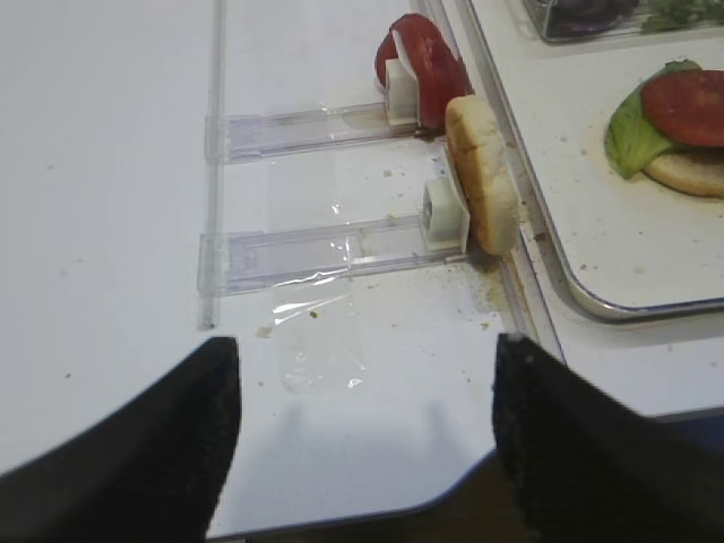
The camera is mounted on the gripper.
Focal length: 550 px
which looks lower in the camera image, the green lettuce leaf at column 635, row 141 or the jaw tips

the jaw tips

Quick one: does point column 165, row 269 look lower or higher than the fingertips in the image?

higher

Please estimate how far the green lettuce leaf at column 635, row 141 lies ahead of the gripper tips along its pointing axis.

23.6 cm

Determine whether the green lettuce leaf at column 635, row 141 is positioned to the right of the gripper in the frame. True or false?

true

